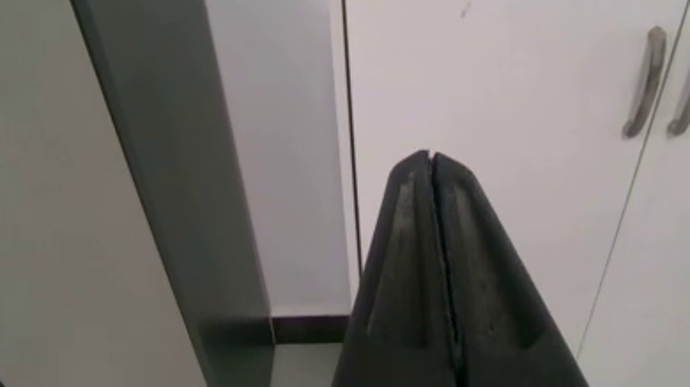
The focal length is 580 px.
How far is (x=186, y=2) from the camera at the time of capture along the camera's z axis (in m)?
0.599

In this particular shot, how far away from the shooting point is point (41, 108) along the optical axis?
44.6 cm

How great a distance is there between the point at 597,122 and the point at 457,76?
11.8 centimetres

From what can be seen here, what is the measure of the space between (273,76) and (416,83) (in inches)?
13.02

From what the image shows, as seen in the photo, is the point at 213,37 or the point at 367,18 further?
the point at 213,37

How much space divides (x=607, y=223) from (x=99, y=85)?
16.71 inches

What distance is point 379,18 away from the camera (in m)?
0.390

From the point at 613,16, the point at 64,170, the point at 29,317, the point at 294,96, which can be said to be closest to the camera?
the point at 613,16

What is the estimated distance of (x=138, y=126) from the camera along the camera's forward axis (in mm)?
476

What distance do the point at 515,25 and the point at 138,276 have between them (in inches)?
15.48

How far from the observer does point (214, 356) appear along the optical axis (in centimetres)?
66.1

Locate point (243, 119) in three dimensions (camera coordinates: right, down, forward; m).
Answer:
(-0.128, -0.093, 0.752)

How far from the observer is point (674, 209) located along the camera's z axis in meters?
0.489

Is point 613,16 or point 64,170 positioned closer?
point 613,16

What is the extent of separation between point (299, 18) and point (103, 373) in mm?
446

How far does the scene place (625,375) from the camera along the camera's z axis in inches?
25.40

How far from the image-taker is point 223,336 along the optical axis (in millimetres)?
706

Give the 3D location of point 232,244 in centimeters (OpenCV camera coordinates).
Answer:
(-14.2, 6.5, 75.4)

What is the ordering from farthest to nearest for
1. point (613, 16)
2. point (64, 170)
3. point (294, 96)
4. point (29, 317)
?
point (294, 96)
point (29, 317)
point (64, 170)
point (613, 16)

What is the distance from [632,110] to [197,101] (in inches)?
16.49

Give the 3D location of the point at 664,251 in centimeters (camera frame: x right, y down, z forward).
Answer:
(29.3, 5.4, 52.2)

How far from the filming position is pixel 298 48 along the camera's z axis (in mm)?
690

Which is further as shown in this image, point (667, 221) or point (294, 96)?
point (294, 96)
